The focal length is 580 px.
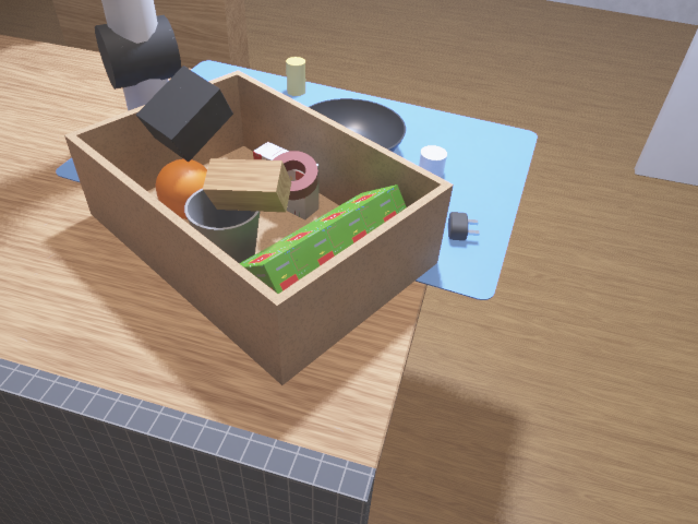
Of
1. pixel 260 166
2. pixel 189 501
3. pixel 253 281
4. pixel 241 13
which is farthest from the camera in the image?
pixel 241 13

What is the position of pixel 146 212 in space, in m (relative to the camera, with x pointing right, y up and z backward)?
(-0.216, 0.053, -0.615)

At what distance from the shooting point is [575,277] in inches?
64.74

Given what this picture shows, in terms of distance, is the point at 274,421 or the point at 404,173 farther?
the point at 404,173

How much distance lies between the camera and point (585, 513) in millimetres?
1151

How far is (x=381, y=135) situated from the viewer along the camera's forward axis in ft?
3.01

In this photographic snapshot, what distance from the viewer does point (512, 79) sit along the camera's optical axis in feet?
8.37

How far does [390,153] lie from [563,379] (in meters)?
0.94

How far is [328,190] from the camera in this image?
0.80 meters

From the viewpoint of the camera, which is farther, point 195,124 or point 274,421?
point 195,124

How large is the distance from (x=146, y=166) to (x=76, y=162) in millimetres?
99

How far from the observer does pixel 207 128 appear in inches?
28.28

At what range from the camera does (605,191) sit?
1958 mm

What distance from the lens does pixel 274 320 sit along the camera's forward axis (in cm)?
52.0

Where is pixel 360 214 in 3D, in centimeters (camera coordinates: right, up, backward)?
(1.3, 5.2, -63.4)

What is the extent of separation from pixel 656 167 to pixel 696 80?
0.32 metres

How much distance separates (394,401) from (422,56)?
239.3 cm
